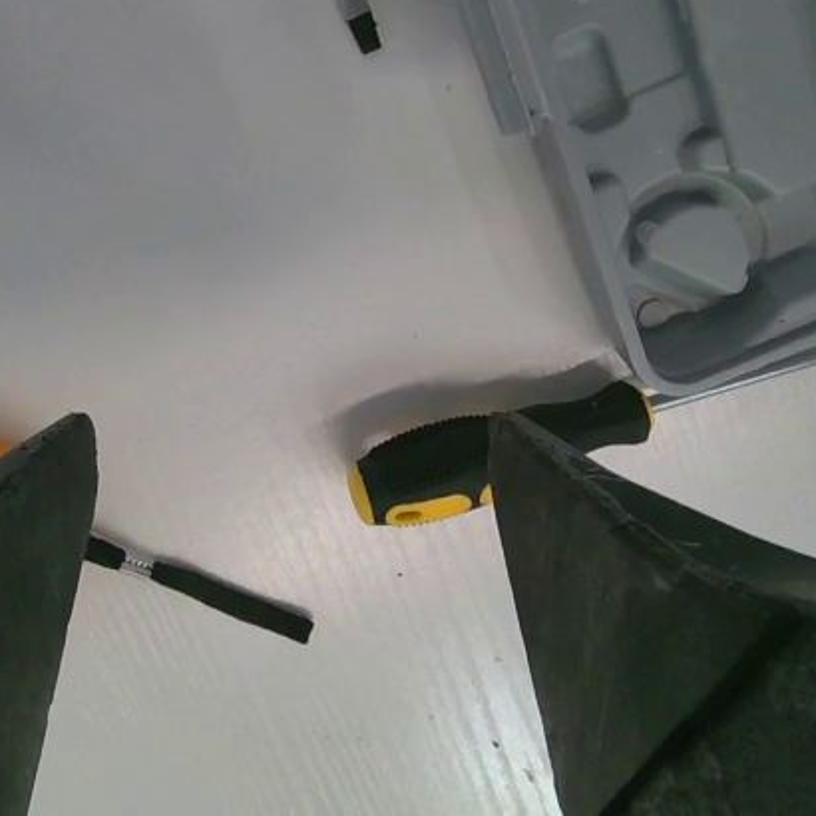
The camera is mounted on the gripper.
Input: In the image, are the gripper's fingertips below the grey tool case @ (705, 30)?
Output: yes
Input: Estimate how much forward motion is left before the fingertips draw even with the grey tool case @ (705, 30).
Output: 0.092 m
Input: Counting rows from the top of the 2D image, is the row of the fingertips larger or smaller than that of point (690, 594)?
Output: smaller
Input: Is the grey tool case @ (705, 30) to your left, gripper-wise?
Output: no
